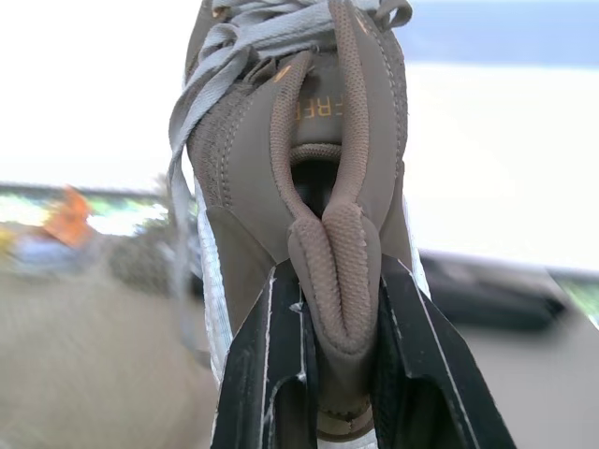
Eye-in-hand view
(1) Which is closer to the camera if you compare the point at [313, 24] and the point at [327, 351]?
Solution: point at [327, 351]
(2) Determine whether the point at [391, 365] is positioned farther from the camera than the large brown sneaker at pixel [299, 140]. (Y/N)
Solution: N
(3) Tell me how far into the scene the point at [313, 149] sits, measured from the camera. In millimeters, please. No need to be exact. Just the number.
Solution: 101
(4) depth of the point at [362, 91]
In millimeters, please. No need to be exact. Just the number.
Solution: 92
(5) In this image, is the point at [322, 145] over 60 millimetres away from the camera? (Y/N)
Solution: Y
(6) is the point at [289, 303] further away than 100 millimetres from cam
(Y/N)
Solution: N
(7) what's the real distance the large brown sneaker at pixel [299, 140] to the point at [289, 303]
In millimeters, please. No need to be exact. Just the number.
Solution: 53
